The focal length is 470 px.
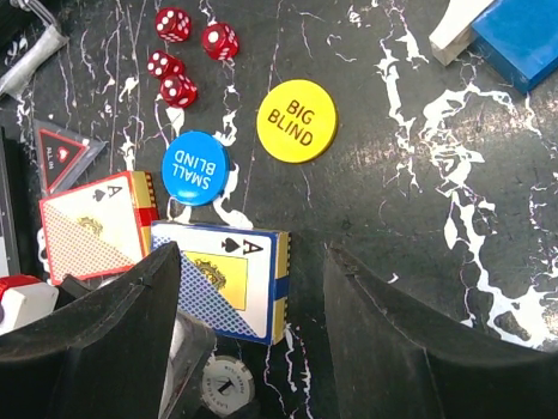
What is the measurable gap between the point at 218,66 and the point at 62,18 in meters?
0.155

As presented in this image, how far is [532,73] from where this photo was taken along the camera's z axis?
213 millimetres

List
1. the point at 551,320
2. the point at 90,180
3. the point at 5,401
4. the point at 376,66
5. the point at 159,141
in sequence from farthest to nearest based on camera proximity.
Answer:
1. the point at 90,180
2. the point at 159,141
3. the point at 376,66
4. the point at 551,320
5. the point at 5,401

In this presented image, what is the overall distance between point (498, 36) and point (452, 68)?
3.8cm

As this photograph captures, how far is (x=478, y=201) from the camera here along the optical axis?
252 millimetres

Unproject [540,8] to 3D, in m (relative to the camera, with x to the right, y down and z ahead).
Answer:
(0.117, -0.090, 0.211)

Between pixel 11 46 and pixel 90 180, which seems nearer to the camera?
pixel 90 180

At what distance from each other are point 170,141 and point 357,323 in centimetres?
25.1

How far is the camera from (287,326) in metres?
0.293

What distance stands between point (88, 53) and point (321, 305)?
258 millimetres

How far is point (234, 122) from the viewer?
305mm

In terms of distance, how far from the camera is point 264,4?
29.6 cm

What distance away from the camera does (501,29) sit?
217 millimetres

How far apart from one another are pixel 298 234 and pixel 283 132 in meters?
0.063

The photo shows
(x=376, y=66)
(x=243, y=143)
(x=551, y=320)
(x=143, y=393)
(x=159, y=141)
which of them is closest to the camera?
(x=143, y=393)

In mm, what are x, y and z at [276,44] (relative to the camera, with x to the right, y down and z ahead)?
(-2, -104, 293)

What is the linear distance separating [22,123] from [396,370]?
397 millimetres

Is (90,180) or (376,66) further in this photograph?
(90,180)

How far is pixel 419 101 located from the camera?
0.262 meters

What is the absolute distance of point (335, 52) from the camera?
10.99 inches

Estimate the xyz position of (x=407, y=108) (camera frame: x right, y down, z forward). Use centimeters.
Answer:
(7.2, -5.7, 26.5)

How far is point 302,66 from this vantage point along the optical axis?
0.287 metres

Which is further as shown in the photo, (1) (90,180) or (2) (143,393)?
(1) (90,180)
